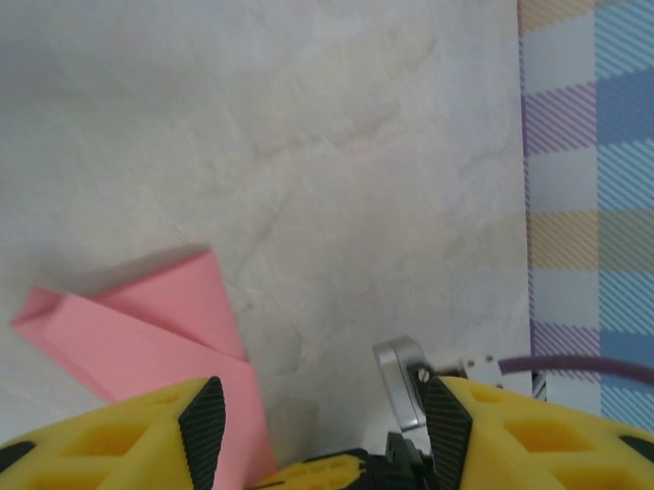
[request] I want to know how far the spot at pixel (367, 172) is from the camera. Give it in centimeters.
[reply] about 28.7 centimeters
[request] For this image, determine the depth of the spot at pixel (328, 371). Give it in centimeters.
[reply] about 26.1 centimeters
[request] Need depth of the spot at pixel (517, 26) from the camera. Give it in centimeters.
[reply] about 52.9 centimeters
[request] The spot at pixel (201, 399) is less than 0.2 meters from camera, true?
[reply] yes
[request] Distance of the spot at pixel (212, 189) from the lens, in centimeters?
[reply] about 19.6 centimeters
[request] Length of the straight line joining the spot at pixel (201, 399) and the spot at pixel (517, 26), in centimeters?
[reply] about 62.4 centimeters
